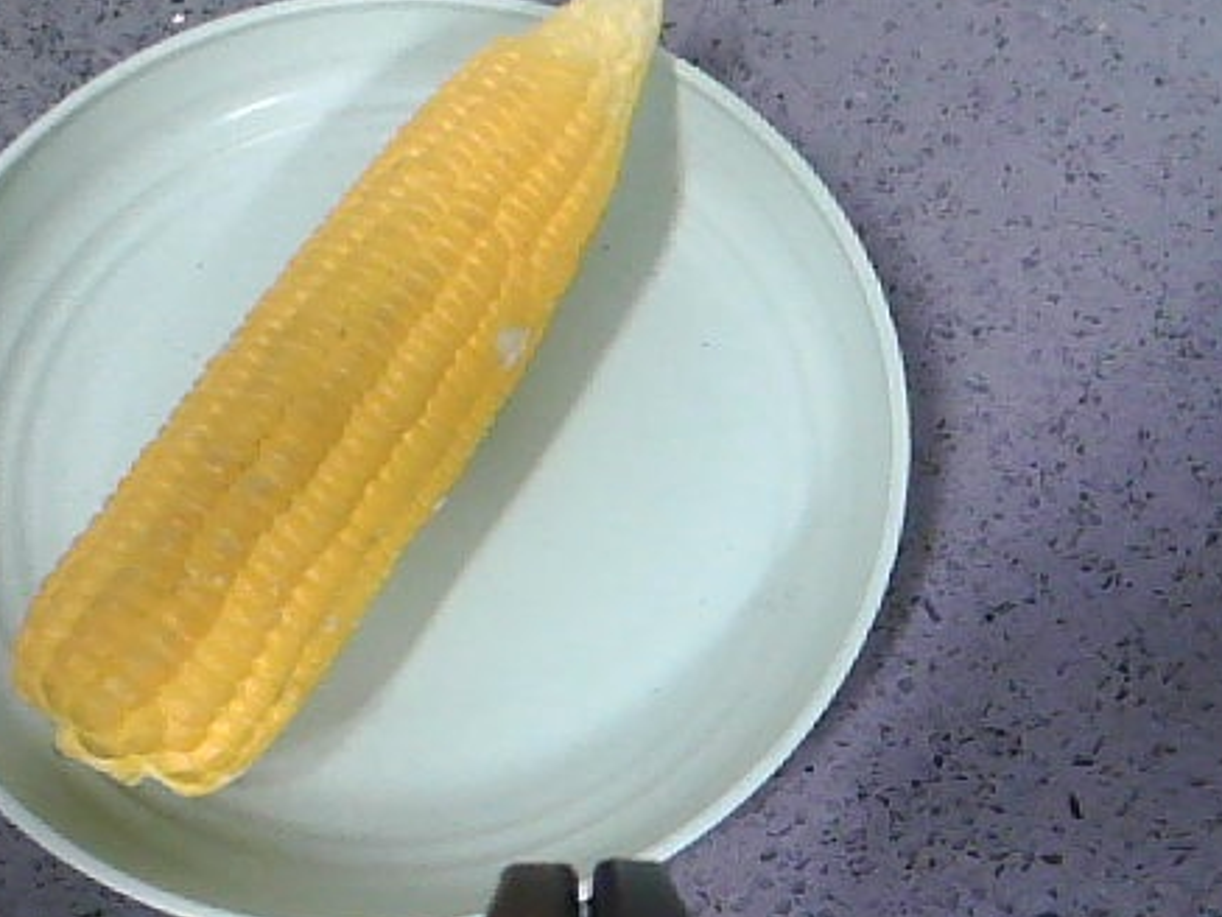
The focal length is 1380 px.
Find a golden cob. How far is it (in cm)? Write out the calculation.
Position in the image: (230, 566)
Edge pixels: (263, 297), (470, 454)
Size in the image = √((470 - 263)² + (454 - 297)²) = 260 px
Actual size ≈ 4.5 cm
Distance = focal length × actual size / size in the image = 1380 × 4.5 / 260 = 23.9 cm
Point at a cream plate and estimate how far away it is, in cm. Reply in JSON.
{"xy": [633, 605], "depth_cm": 27.1}
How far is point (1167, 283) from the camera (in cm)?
30.0
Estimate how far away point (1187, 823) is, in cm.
26.4
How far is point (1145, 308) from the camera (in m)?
0.298
